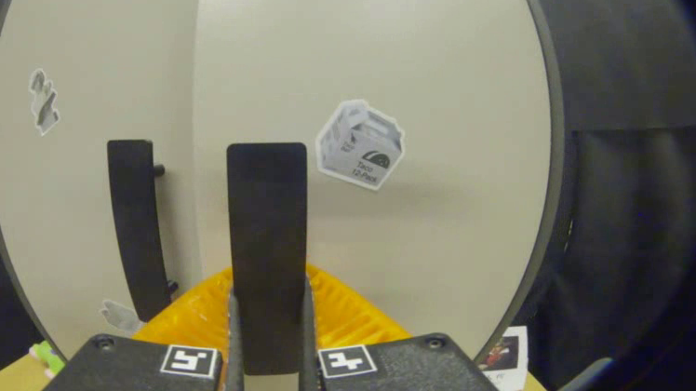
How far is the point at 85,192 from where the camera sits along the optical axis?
6.06 inches

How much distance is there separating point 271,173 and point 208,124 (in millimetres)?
62

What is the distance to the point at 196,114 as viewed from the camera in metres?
0.140

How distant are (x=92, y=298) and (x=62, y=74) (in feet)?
0.723

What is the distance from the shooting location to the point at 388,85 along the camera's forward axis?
16.0cm

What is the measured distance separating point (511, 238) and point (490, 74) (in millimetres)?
134

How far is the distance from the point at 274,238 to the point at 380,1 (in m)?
0.163

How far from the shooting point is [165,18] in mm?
135

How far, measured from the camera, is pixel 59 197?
15.0 cm

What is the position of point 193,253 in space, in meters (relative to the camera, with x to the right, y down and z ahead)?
(-0.101, 0.048, 0.180)

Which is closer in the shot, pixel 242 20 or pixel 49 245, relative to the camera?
pixel 242 20

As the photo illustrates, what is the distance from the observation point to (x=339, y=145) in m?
0.163

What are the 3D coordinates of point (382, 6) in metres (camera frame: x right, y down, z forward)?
(0.029, -0.125, 0.147)

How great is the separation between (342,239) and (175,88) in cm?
14.8

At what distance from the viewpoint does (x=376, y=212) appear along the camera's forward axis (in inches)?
7.01

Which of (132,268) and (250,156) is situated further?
(132,268)

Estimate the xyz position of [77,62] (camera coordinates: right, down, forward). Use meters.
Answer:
(-0.188, -0.104, 0.127)

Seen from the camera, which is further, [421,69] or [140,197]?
[421,69]

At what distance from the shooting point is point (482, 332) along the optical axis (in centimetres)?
23.1

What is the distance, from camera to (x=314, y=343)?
0.279ft

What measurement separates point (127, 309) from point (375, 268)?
204mm
